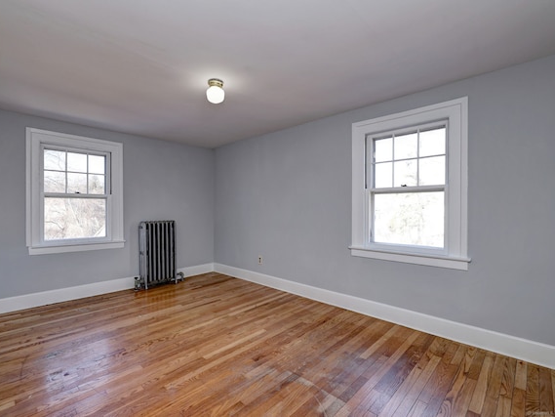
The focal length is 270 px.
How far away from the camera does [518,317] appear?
2.36 meters

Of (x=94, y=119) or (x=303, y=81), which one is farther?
(x=94, y=119)

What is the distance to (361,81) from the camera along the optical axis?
2.60 m

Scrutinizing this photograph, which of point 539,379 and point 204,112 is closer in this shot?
point 539,379

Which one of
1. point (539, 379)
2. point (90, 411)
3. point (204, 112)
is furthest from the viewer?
point (204, 112)

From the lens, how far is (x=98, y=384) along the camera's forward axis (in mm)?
1897

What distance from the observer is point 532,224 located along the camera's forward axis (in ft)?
7.57

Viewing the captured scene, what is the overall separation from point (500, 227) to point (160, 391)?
3.00 metres

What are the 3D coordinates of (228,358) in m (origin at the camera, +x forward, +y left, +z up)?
(2.26, 0.41, -1.26)

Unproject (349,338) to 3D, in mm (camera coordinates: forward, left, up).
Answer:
(2671, -693, -1257)

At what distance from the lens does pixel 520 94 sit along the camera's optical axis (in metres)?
2.35

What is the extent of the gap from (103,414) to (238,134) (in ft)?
12.1

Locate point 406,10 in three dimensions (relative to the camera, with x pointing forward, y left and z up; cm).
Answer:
(168, -78, 120)

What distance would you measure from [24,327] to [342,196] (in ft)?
12.5

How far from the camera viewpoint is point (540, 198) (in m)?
2.27

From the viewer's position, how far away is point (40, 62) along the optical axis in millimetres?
2120

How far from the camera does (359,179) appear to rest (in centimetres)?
329

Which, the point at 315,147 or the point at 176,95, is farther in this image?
the point at 315,147

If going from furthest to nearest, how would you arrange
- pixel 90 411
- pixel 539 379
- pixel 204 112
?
pixel 204 112 → pixel 539 379 → pixel 90 411

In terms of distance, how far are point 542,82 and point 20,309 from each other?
5781 mm

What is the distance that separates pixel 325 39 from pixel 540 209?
2158 millimetres

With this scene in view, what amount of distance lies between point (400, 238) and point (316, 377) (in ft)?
5.76

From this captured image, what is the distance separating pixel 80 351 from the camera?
2.33m
